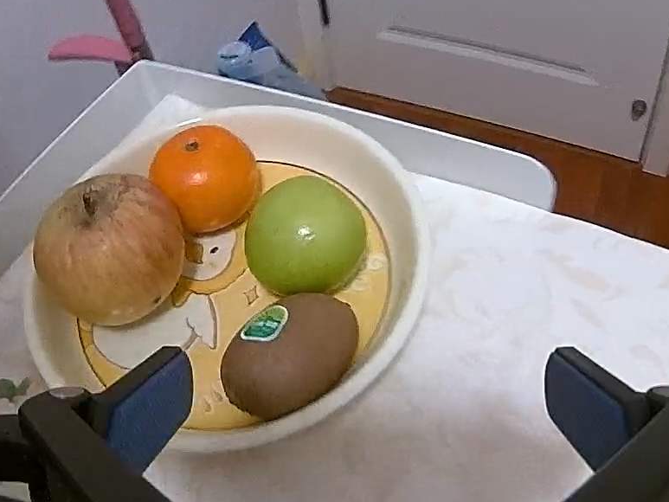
How far is the green apple at pixel (304, 235) from where the picture was taken?
1: 22 inches
2: 11 inches
2
Camera distance of the floral cloth at pixel (529, 278)?
1: 12 inches
2: 19 inches
1
Tell me how far into the scene the kiwi at pixel (290, 355) sits, measured from the camera.
1: 6 inches
2: 10 inches
3: 3 inches
4: 4 inches
2
The cream bowl at pixel (407, 226) or the large russet apple at pixel (109, 247): which one is farther away from the camera?
1: the cream bowl
2: the large russet apple
1
